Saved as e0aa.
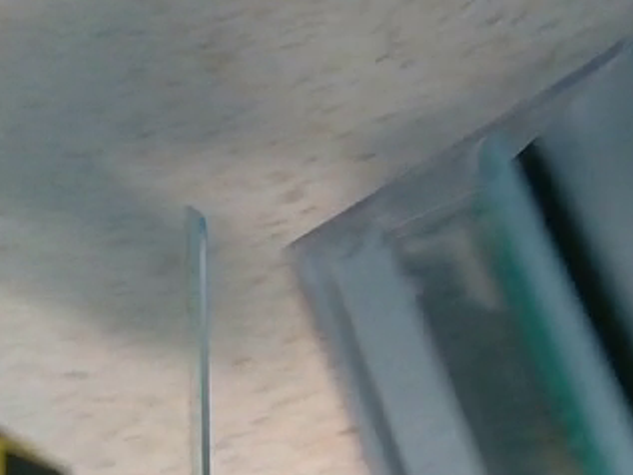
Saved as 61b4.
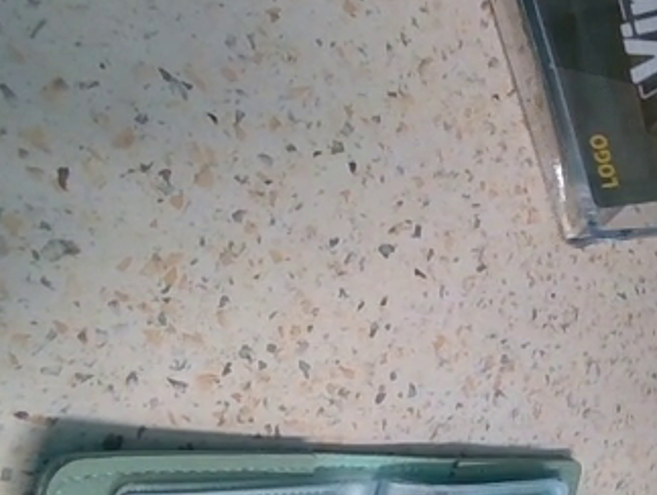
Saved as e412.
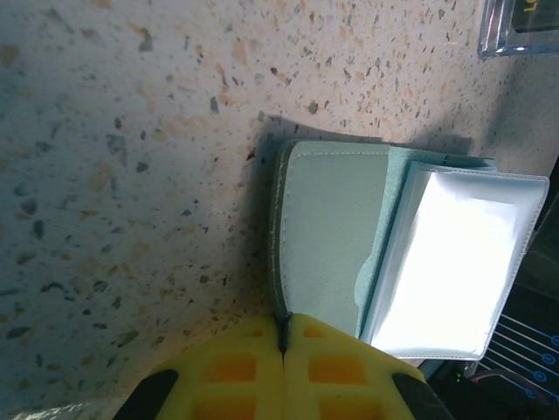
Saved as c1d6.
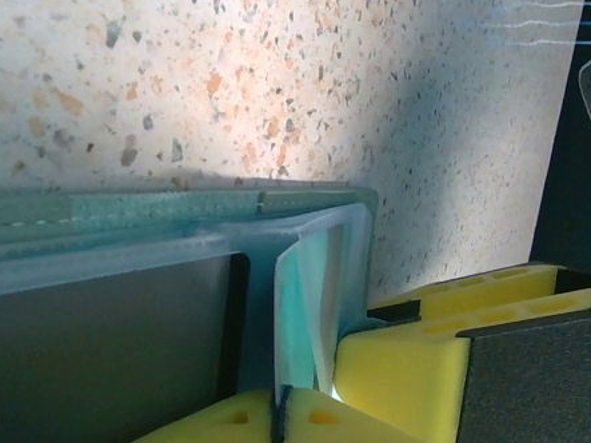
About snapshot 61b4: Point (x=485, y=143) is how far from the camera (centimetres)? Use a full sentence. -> Point (x=485, y=143) has a depth from the camera of 19.5 cm.
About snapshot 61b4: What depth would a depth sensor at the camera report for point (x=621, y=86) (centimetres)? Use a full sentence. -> The estimated depth of point (x=621, y=86) from the camera is 18.6 cm.
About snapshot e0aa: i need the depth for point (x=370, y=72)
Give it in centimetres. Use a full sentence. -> In camera coordinates, point (x=370, y=72) has a depth of 26.3 cm.
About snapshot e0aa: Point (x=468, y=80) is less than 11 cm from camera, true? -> No.
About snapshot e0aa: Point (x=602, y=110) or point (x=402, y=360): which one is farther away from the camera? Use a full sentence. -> Of point (x=602, y=110) and point (x=402, y=360), the more distant from the viewpoint is point (x=402, y=360).
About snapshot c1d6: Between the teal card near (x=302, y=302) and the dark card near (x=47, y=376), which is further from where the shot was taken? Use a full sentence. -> From the camera's viewpoint, the farther of the dark card near (x=47, y=376) and the teal card near (x=302, y=302) is the teal card.
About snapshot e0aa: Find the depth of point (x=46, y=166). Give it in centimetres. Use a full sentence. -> Point (x=46, y=166) has a depth from the camera of 33.4 cm.
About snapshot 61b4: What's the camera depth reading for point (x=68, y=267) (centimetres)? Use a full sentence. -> From where the picture was taken, point (x=68, y=267) is about 14.2 cm away.
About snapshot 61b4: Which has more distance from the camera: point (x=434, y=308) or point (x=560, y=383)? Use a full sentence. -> Of the pair point (x=560, y=383) and point (x=434, y=308), the one farther out is point (x=560, y=383).
